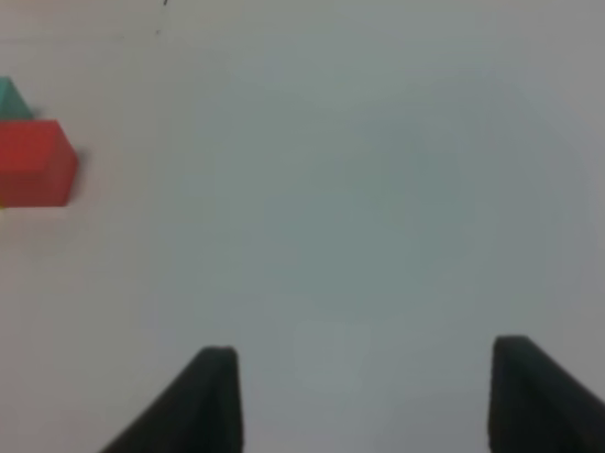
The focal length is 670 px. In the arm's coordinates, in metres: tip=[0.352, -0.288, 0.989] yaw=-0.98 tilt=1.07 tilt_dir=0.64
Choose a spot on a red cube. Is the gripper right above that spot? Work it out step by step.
Red cube: at (28, 162)
Where the gripper would land: below the image
Gap right in the image ≈ -0.194 m
Gap up in the image ≈ 0.224 m
Image right, in the arm's axes = (cos(yaw), sin(yaw)) = (cos(-0.98), sin(-0.98)) = (0.557, -0.830)
Image up, in the arm's axes = (-sin(yaw), cos(yaw)) = (0.830, 0.557)
Move = gap right * image right + gap up * image up = -0.194 * (0.557, -0.830) + 0.224 * (0.830, 0.557) = (0.078, 0.286) m
New position = tip + move = (0.352, -0.288) + (0.078, 0.286) = (0.430, -0.002) m
Distance to move = sqrt(0.078^2 + 0.286^2) = 0.296 m
Lined up (within 0.02 m)? 0.296 >= 0.02, so no
